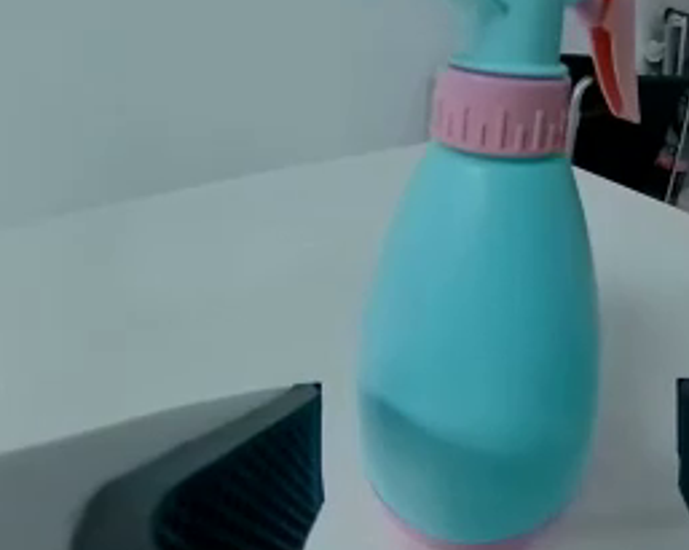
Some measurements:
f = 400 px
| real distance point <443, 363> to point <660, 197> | 1744 mm. |
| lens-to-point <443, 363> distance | 86 mm. |
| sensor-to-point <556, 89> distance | 61 mm. |
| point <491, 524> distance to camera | 102 mm. |
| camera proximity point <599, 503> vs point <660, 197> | Point <599, 503>. |
